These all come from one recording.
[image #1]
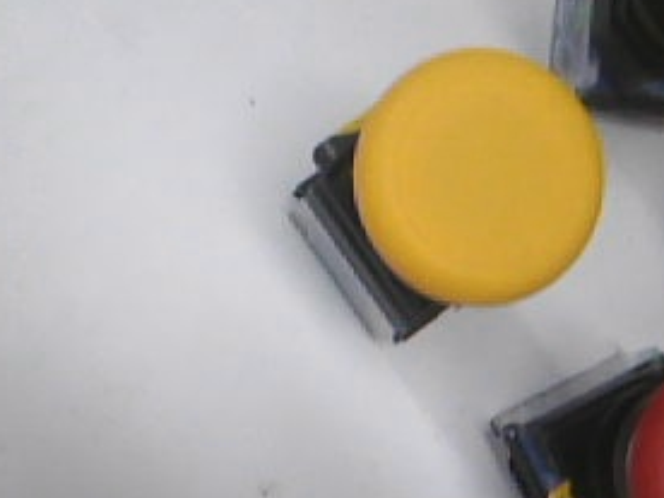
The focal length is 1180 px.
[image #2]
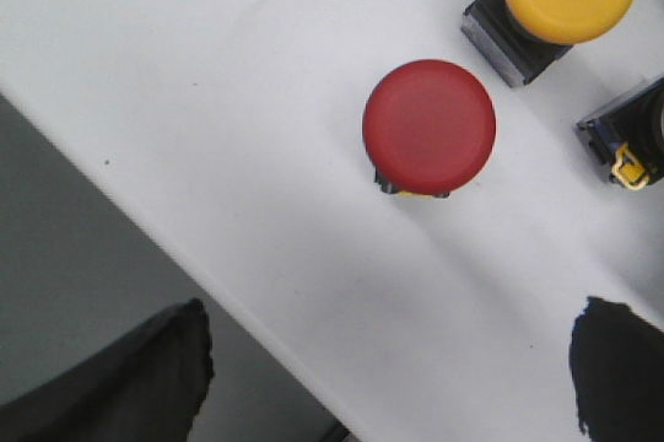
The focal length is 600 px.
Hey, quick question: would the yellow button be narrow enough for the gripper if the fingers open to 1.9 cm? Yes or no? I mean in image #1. No.
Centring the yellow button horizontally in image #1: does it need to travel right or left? Left.
